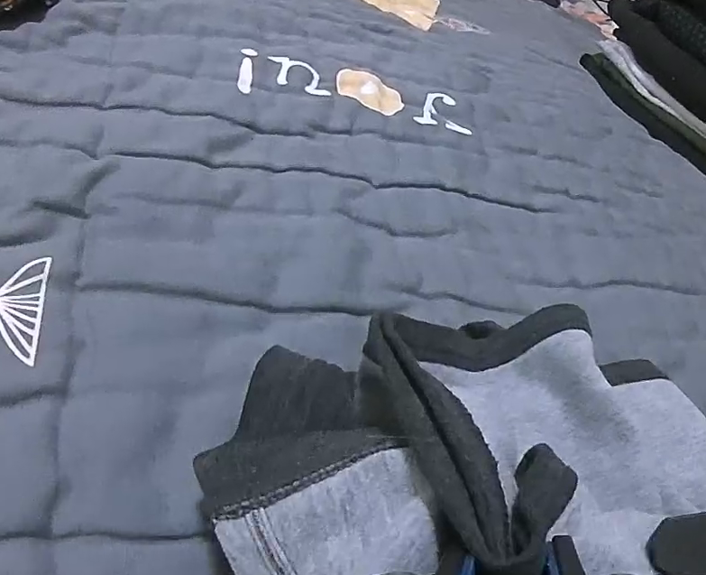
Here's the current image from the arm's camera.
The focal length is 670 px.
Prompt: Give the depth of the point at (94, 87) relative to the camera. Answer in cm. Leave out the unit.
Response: 38.0

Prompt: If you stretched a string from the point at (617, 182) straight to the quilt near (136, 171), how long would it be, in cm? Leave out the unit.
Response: 43.1

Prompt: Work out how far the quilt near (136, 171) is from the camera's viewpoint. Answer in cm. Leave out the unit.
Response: 33.1

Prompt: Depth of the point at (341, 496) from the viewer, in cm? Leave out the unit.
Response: 17.1

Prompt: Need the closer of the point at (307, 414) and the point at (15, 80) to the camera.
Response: point at (307, 414)

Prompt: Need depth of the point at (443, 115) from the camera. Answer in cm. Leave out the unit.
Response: 54.1

